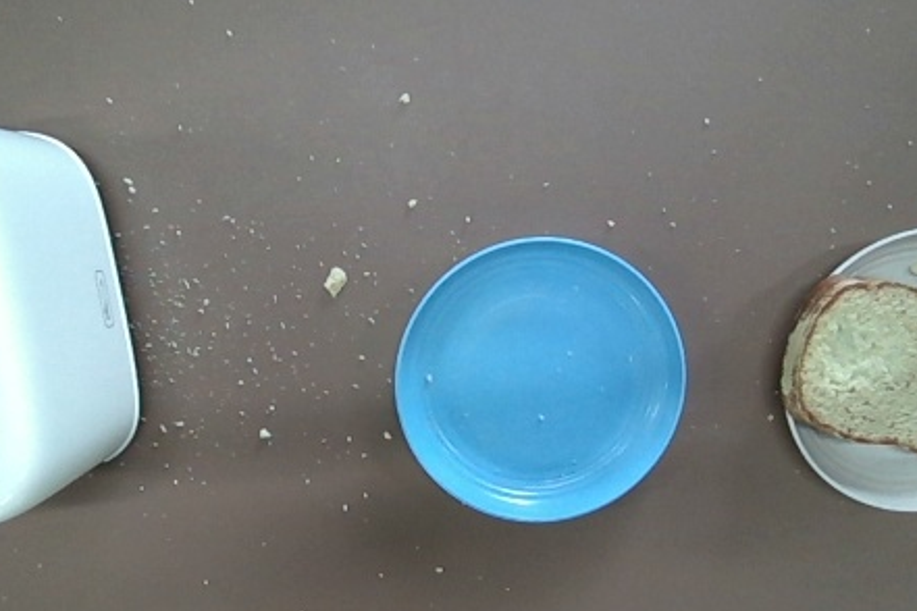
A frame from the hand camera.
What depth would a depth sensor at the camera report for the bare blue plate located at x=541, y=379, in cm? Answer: Roughly 56.5 cm
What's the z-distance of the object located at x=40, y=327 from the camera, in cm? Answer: Roughly 43.6 cm
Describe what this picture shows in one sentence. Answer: A brown surface littered with pale crumbs holds a blue plate in the middle, with a rounded white object at the left edge and bread on a pale plate at the right edge.
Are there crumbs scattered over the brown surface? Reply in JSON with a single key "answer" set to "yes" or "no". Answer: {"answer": "yes"}
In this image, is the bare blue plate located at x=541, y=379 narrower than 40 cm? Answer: Yes
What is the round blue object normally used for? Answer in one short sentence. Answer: It is used for serving food.
